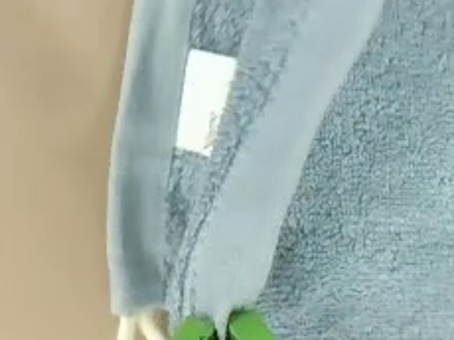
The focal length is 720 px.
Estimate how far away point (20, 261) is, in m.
0.231
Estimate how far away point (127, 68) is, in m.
0.213
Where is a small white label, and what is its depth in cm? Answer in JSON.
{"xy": [200, 105], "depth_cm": 21.3}
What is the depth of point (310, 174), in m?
0.210
